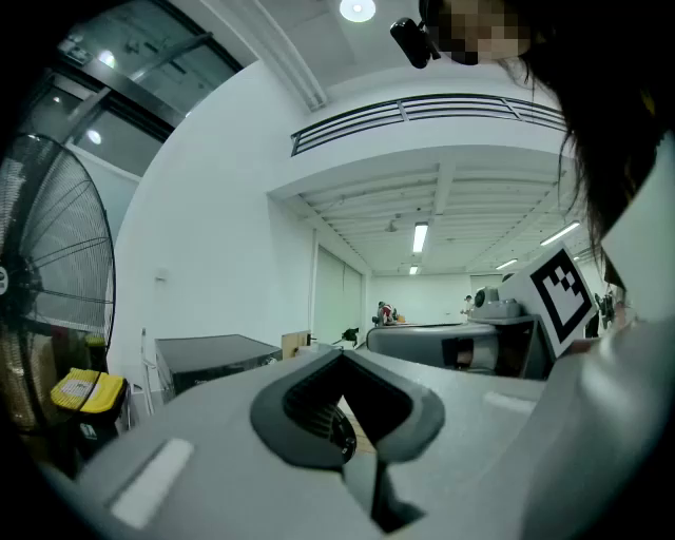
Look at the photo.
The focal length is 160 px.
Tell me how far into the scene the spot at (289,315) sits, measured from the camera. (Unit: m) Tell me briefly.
Maybe 1.99 m.
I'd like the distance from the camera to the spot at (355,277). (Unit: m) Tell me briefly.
Maybe 5.34 m.
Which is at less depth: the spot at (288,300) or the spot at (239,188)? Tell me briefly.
The spot at (239,188) sits closer.
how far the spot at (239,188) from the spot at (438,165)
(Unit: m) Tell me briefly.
Estimated: 2.10 m.
